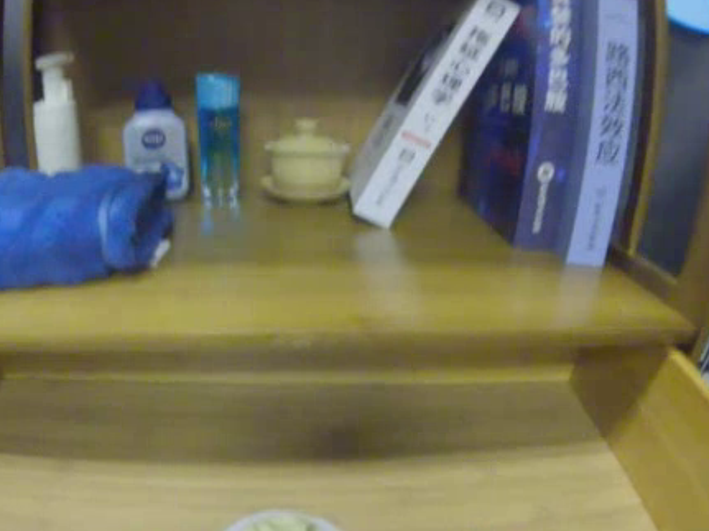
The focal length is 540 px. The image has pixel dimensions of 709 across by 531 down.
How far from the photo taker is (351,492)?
0.297 m

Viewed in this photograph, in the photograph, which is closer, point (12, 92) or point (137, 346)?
point (137, 346)

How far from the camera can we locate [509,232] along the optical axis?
0.429 meters

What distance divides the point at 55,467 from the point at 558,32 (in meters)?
0.496

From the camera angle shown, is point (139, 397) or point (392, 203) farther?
point (392, 203)

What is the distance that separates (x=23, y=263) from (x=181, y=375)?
0.164m

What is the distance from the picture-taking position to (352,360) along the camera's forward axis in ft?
1.325

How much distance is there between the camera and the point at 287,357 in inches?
15.50

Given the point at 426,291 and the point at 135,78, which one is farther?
the point at 135,78

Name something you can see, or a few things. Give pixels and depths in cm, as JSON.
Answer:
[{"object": "rolled blue towel", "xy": [40, 227], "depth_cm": 27.8}, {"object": "saucer", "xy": [306, 196], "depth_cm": 47.5}, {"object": "white pump bottle", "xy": [55, 115], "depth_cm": 42.7}]

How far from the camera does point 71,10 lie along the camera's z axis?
1.493 ft

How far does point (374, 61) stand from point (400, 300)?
1.177 feet

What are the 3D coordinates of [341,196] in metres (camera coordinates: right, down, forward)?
(-0.012, -0.078, 0.523)

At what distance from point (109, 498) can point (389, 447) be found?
0.186 metres

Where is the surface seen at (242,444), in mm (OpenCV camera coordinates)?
(-74, 134, 331)

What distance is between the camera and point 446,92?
0.402 meters

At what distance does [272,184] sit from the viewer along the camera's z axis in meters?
0.484

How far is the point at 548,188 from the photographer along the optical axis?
0.395 metres
